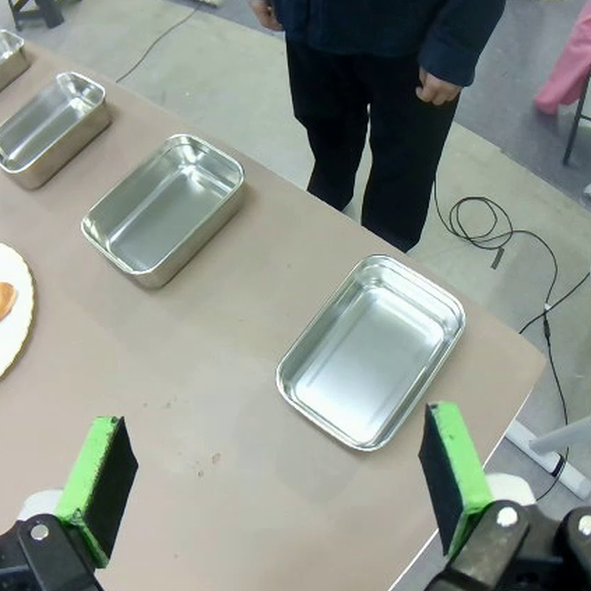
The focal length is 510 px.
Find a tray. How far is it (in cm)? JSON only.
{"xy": [359, 368], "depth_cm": 52.3}
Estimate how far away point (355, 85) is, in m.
1.01
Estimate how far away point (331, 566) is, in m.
0.45
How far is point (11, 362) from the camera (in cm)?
56.5
